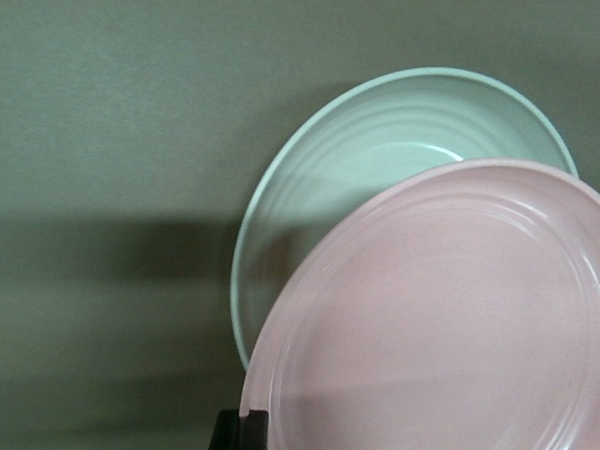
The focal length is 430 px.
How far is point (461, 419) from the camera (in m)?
0.193
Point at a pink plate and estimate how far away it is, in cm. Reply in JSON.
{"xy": [454, 347], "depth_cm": 18.2}
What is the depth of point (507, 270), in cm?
17.4
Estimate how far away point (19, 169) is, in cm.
17.6
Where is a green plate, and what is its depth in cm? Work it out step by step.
Location: (354, 158)
Edge pixels: (232, 267), (524, 97)
Apparent size = √((524 − 232)² + (267 − 97)²) = 338 px
True size ≈ 16.5 cm
Distance = focal length × true size / apparent size = 430 × 16.5 / 338 = 21.0 cm
